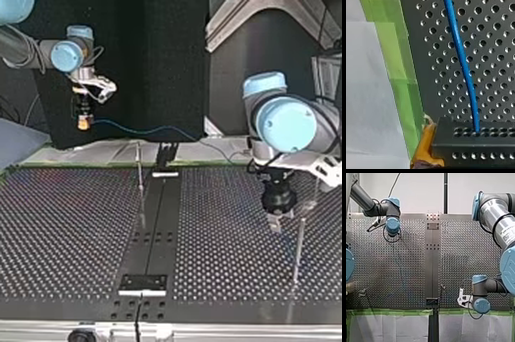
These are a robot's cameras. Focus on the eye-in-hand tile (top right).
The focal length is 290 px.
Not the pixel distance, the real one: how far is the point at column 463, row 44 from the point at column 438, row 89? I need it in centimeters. ~7.9 cm
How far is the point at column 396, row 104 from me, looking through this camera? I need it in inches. ~17.8 in
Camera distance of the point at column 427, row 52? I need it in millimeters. ~388 mm
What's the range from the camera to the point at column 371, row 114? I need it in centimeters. ~48.6 cm
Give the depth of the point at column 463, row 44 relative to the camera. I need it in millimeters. ~366 mm
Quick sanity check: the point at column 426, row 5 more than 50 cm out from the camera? No
